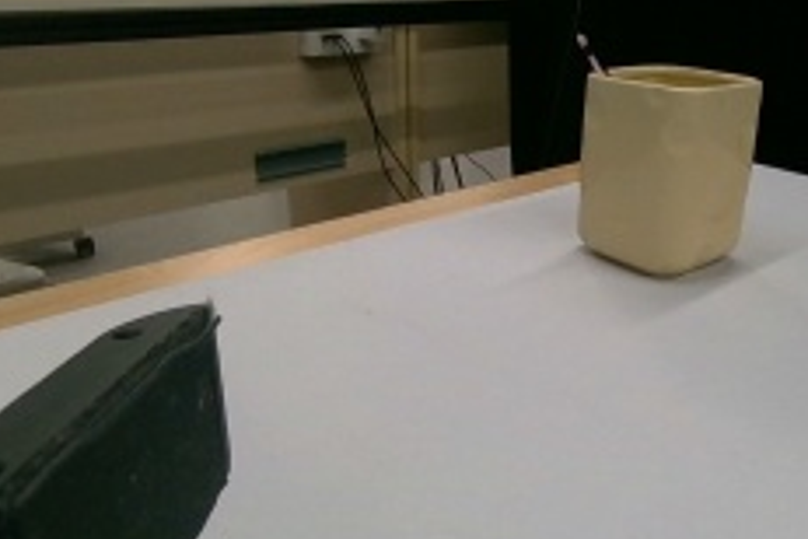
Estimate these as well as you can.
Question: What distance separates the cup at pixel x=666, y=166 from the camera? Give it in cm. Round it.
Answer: Approx. 41cm

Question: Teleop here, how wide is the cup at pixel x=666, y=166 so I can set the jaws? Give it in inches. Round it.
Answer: Approx. 4in

